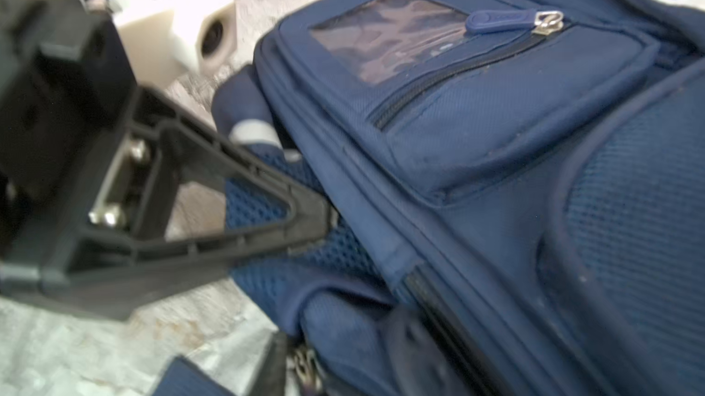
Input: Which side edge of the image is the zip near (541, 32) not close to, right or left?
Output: Left
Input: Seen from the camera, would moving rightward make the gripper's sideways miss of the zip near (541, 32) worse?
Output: No
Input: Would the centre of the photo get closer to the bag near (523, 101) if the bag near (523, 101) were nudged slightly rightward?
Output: No
